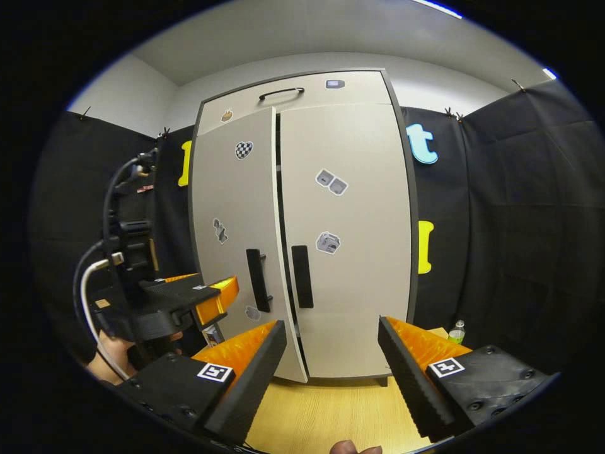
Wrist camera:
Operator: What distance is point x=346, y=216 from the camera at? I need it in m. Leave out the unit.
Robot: 0.382
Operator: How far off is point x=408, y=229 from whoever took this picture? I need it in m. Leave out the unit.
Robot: 0.363
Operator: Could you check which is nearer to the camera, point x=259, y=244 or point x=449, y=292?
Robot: point x=259, y=244
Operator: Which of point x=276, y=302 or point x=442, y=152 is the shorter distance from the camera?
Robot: point x=276, y=302
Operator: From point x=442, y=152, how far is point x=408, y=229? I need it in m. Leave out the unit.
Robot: 0.968
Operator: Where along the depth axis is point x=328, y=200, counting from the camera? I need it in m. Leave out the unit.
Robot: 0.385
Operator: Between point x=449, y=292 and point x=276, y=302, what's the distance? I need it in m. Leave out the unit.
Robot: 1.140
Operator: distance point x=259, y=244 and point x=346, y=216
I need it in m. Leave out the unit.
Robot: 0.176
